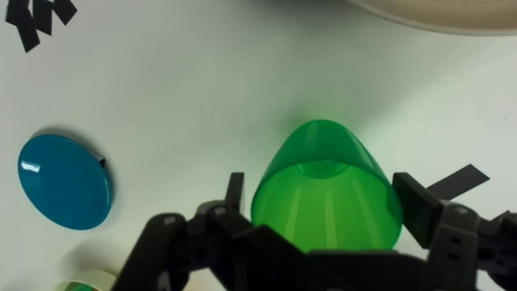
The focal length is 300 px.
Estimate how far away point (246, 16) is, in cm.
20.5
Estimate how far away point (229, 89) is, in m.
0.23
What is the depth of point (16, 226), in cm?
31.7
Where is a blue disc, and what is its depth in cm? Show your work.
Pixel: (65, 181)
Edge pixels: (19, 154), (111, 208)
Size in the image = sqrt((111 - 19)^2 + (208 - 154)^2) = 107 px
Physical size: about 9.8 cm
Depth = focal length * physical size / size in the image = 300 * 9.8 / 107 = 27.5 cm
